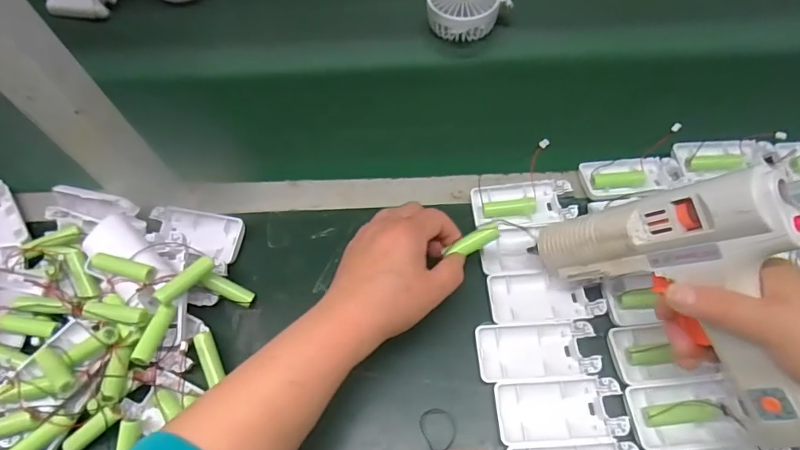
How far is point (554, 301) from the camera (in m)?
0.39
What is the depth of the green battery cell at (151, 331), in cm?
36.6
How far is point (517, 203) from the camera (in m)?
0.43
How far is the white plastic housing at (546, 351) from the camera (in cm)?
37.4
